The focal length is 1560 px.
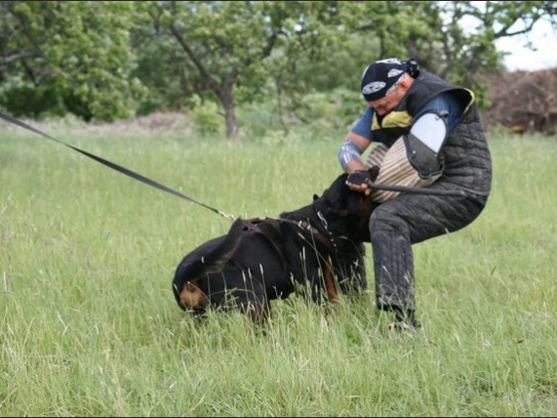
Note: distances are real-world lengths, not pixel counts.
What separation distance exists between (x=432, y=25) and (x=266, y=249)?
2810 cm

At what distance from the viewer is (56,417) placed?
20.5ft

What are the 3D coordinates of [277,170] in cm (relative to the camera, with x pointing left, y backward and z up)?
(1, -1881, 47)

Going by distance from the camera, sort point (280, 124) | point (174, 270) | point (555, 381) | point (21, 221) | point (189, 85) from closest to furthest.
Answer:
1. point (555, 381)
2. point (174, 270)
3. point (21, 221)
4. point (280, 124)
5. point (189, 85)

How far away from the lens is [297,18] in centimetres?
3312

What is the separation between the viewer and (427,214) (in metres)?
8.58

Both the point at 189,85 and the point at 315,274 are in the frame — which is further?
the point at 189,85

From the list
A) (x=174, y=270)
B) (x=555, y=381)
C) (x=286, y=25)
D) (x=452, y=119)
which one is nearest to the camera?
(x=555, y=381)

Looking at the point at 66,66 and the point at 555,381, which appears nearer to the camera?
the point at 555,381

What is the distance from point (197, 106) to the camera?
44.5 metres

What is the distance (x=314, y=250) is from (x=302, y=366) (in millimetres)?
2081

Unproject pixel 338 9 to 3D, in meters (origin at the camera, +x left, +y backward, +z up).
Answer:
(-1.26, -32.56, 4.17)

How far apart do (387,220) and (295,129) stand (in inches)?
1250

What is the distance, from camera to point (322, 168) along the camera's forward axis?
20123 mm

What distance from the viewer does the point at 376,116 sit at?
361 inches

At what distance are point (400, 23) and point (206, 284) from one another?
2432cm

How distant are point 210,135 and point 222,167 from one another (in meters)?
17.7

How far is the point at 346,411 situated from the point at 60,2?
68.4ft

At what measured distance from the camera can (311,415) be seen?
6.30 m

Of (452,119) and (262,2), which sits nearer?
(452,119)

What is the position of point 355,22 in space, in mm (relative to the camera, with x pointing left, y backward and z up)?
(-1577, -31852, 3802)

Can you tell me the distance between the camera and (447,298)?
9573 mm

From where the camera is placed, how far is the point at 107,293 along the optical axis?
9.99 m
